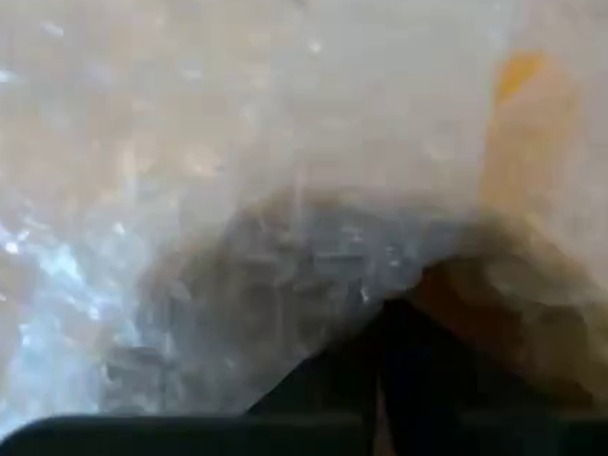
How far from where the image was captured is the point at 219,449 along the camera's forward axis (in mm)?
34

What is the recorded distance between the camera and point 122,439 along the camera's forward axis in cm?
3.4

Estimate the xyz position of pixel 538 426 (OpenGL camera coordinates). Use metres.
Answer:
(0.020, -0.017, -0.038)

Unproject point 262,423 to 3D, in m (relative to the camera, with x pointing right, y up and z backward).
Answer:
(-0.003, -0.014, -0.034)

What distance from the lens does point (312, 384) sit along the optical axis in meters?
0.06

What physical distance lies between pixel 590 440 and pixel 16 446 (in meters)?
0.04

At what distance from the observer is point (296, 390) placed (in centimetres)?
6.2

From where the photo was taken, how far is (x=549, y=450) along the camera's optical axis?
1.40 inches

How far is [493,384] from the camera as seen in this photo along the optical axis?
61mm

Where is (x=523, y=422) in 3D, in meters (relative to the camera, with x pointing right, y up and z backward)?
(0.021, -0.018, -0.042)

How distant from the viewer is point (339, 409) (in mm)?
57

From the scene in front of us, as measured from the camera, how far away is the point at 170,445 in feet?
0.11

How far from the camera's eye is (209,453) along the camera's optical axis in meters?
0.03
